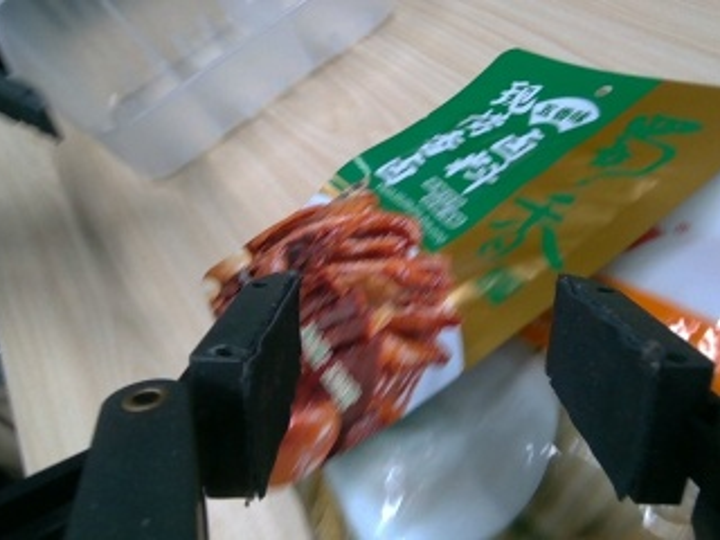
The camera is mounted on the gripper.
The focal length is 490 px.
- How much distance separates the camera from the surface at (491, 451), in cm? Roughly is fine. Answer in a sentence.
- The surface at (491, 451) sits 14 centimeters from the camera.
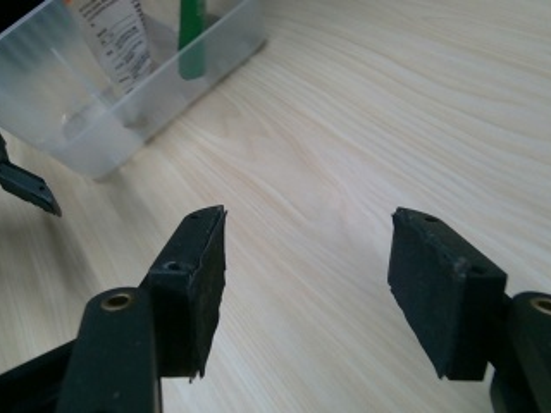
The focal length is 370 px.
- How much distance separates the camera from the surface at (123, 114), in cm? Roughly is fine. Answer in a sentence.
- The surface at (123, 114) sits 30 centimeters from the camera.
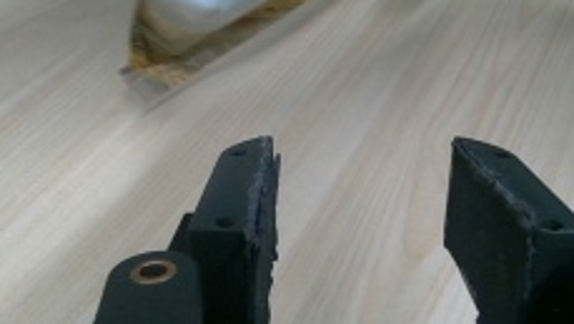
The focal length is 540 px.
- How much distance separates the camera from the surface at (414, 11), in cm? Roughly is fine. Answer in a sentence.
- The surface at (414, 11) sits 27 centimeters from the camera.
